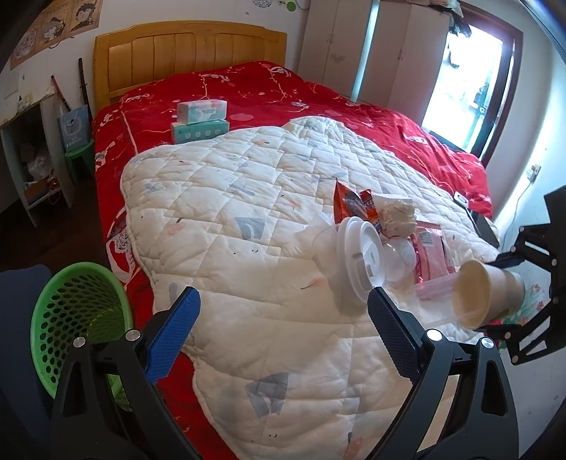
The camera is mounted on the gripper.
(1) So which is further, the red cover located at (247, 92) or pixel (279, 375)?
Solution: The red cover located at (247, 92)
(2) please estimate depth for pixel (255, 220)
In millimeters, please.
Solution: Approximately 290 millimeters
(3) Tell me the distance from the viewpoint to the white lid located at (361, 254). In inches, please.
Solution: Approximately 7.3 inches
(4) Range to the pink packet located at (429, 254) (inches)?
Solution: Approximately 9.9 inches
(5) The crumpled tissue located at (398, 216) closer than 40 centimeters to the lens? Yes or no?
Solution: Yes
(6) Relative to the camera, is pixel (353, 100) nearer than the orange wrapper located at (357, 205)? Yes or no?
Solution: No
